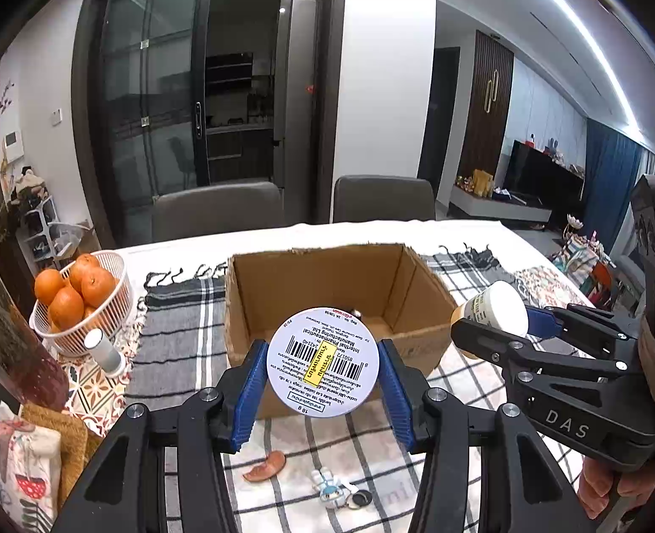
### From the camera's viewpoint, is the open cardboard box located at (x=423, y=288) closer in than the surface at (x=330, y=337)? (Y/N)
N

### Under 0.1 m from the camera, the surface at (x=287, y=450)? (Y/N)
N

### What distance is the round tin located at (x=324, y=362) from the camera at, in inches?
It's about 4.0 in away.

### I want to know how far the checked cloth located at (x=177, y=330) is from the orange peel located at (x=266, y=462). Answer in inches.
I'd say 10.3 in.

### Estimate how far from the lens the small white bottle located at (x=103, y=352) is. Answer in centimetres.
Maybe 25.9 cm.

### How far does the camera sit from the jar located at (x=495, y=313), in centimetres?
I'd say 12.4 cm.

